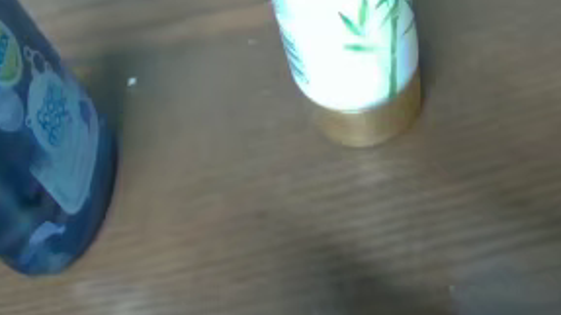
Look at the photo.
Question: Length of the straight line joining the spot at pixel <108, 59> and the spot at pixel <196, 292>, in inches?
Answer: approximately 5.6 in

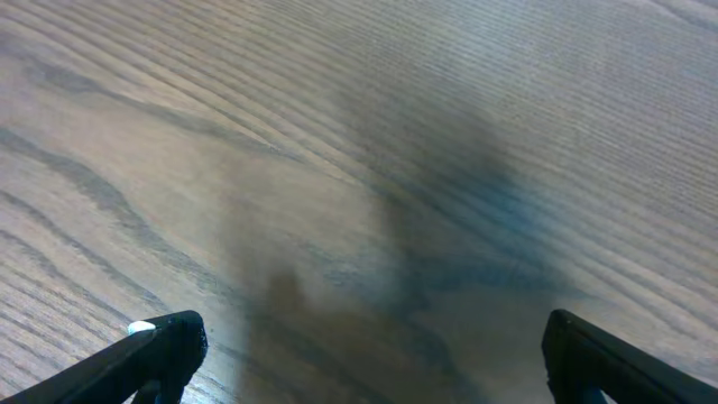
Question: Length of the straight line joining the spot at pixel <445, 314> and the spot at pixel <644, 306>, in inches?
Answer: approximately 3.5 in

